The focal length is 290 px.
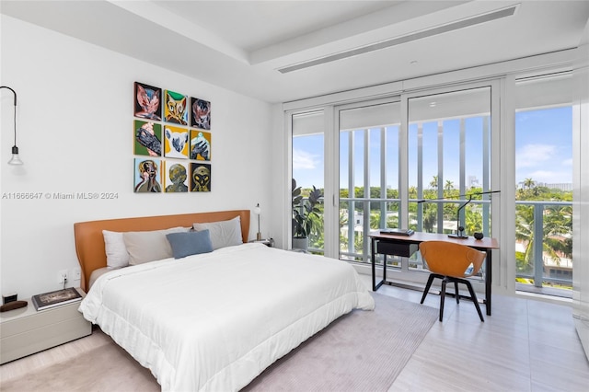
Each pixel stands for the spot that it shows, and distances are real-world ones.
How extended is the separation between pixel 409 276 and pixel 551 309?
4.79 feet

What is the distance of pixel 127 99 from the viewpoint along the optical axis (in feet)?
10.4

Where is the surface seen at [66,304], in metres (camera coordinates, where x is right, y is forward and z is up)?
(-1.83, 2.35, -0.87)

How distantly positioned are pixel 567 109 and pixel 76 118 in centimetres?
563

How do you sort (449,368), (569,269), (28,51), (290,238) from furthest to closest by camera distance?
(290,238)
(569,269)
(28,51)
(449,368)

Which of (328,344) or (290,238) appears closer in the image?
(328,344)

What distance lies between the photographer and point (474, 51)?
3.06 metres

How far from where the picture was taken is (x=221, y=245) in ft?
11.8

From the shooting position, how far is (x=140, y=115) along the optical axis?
3264 millimetres

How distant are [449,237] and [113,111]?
3937mm

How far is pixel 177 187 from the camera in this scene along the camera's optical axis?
3635 millimetres

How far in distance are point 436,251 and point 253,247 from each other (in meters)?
2.04

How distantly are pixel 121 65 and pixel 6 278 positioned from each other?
2.26 metres

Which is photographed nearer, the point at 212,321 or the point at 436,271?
the point at 212,321

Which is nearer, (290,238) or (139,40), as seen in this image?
(139,40)

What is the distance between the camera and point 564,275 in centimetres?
355

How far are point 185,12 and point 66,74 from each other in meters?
1.27

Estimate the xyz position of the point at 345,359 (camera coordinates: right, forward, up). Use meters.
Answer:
(0.38, 2.16, -1.21)

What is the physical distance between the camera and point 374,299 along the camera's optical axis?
10.9 feet

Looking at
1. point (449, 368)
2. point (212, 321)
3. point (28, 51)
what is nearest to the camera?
point (212, 321)

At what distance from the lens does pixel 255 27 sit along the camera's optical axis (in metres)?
2.90

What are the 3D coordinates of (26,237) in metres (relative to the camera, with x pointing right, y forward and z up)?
(-2.31, 2.52, -0.36)

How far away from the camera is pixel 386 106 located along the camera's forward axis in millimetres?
4316
